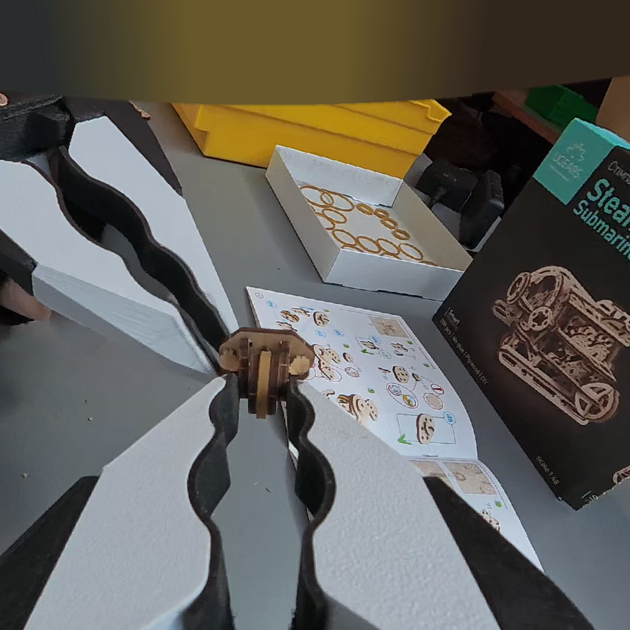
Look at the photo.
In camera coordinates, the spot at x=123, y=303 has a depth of 15 cm.
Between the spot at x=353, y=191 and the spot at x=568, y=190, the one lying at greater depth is the spot at x=353, y=191.
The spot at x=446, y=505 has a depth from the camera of 8 cm.
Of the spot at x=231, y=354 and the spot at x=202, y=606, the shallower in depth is the spot at x=202, y=606.
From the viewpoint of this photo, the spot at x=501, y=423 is 38 cm away.
